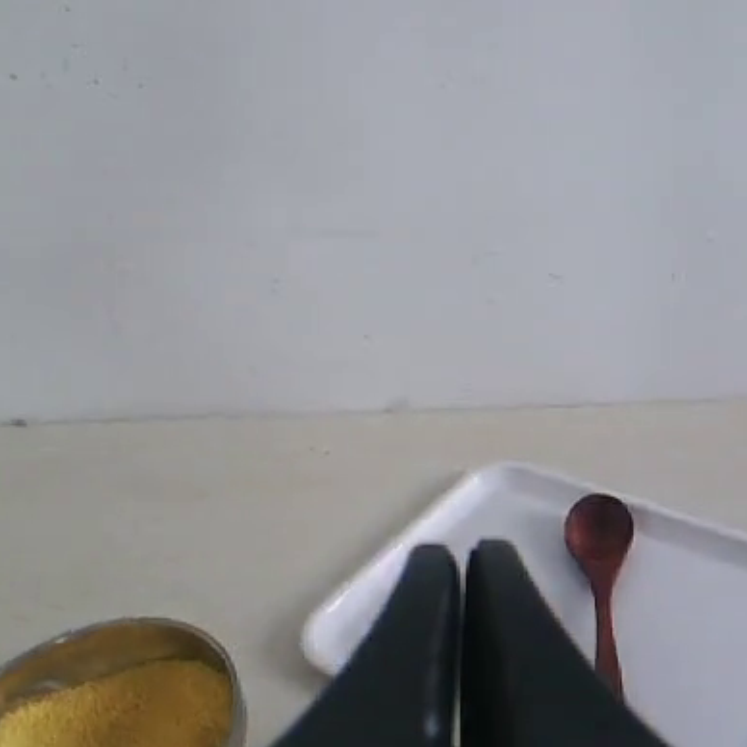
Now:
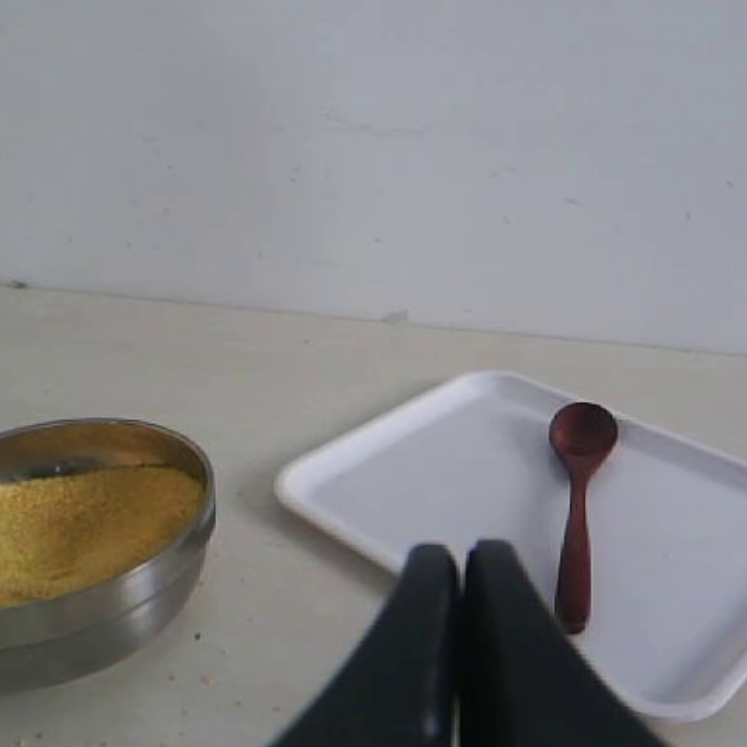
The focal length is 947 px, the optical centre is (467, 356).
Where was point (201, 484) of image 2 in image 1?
[226, 683]
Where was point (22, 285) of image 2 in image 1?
[21, 423]
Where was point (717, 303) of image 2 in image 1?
[714, 356]
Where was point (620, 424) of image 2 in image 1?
[635, 514]
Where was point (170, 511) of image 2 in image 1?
[200, 718]
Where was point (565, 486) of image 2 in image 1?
[588, 597]
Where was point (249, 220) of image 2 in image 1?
[235, 333]
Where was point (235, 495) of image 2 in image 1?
[263, 651]
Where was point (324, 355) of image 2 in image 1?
[331, 463]
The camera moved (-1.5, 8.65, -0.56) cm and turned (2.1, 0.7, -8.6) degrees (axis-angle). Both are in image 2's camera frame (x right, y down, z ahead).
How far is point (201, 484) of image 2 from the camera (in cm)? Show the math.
Match in image 1: (226, 683)
Lens distortion: small
Without the rotation = (226, 683) rotated by (-2.1, -0.7, 8.6) degrees = (161, 682)
Shift in y = 682 − 484 = 198 px
Pixels from centre = 682 − 356 = 326 px
Depth = (focal length × move down − pixels from centre × move ahead) / shift = (947 × 8.65 − 326 × (-0.56)) / 198 = (8191.55 − (-182.56)) / 198 = 8374.11 / 198 = 42.3 cm
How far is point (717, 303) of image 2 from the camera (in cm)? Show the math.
Match in image 1: (714, 356)
Lens distortion: small
Without the rotation = (714, 356) rotated by (-2.1, -0.7, 8.6) degrees = (697, 427)
Shift in y = 427 − 303 = 124 px
Pixels from centre = 427 − 356 = 71 px
Depth = (focal length × move down − pixels from centre × move ahead) / shift = (947 × 8.65 − 71 × (-0.56)) / 124 = (8191.55 − (-39.76)) / 124 = 8231.31 / 124 = 66.4 cm
